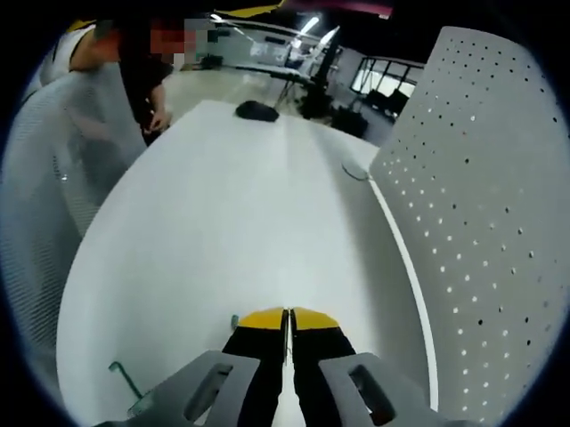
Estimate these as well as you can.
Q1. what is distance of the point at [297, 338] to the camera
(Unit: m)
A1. It's about 0.071 meters away.

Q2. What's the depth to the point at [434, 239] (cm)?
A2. I'd estimate 17.7 centimeters.

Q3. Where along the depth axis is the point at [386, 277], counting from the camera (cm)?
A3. Somewhere near 19.1 centimeters.

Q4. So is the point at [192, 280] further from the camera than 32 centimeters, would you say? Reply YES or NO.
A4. NO

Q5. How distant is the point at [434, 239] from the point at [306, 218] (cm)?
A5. Approximately 16.1 centimeters.

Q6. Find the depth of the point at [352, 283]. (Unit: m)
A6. It's 0.174 meters away.

